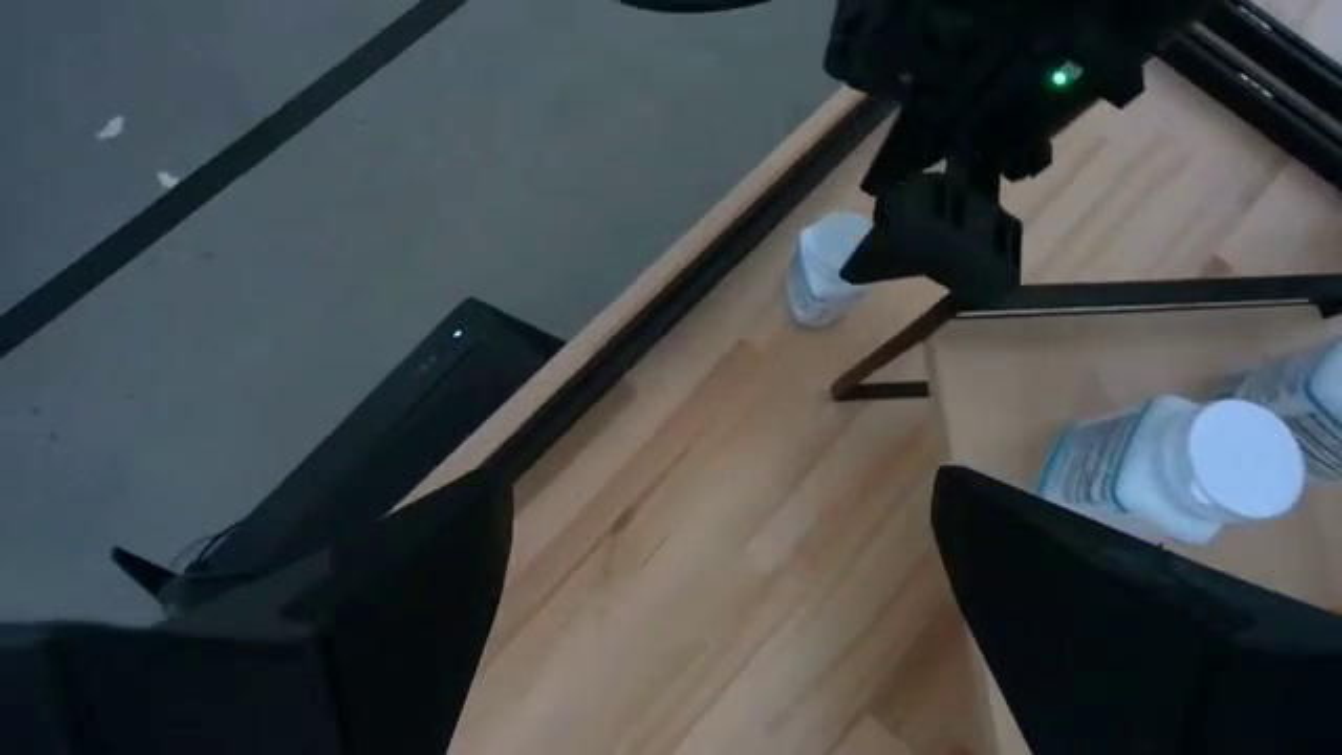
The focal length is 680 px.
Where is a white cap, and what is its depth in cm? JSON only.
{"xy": [1246, 460], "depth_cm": 21.8}
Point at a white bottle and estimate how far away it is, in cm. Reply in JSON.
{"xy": [1177, 468], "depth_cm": 22.0}
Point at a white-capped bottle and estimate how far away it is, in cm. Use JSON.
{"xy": [1292, 384], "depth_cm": 26.6}
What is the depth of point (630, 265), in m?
1.362
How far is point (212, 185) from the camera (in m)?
1.352
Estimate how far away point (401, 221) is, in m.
1.358
